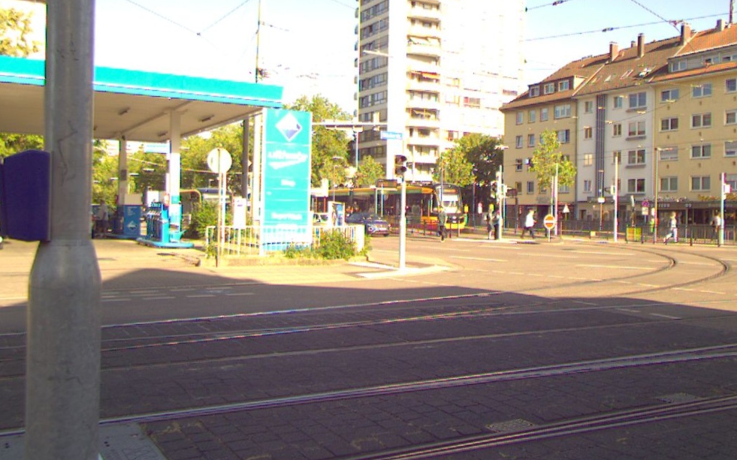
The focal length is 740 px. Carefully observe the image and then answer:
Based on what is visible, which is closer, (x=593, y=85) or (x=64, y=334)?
(x=64, y=334)

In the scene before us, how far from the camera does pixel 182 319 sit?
28.9ft

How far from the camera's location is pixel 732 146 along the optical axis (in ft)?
211

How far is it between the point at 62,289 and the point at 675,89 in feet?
220

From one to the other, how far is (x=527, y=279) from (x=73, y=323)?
8.79m

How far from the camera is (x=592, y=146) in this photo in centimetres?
7817

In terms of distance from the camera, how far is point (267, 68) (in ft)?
106

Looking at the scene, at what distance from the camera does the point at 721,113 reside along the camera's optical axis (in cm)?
6512

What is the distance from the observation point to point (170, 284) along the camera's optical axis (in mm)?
14220

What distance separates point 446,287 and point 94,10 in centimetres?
1153

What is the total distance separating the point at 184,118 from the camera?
29938 millimetres

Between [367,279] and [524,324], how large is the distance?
630 centimetres

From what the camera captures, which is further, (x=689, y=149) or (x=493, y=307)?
(x=689, y=149)

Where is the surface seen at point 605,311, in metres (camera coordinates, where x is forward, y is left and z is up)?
(9.93, -3.21, -1.05)

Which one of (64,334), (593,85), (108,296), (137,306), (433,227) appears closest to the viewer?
(64,334)

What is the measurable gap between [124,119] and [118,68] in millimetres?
9739

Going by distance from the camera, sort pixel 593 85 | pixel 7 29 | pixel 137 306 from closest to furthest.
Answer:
1. pixel 137 306
2. pixel 7 29
3. pixel 593 85

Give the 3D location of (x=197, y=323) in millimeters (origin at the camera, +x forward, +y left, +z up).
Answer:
(8648, 1979, -1037)

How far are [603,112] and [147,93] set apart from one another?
205 ft

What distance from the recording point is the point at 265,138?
19685mm

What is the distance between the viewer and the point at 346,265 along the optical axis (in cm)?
1815

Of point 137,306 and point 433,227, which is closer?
point 137,306

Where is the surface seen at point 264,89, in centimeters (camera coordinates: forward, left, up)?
(2397, 337, 438)
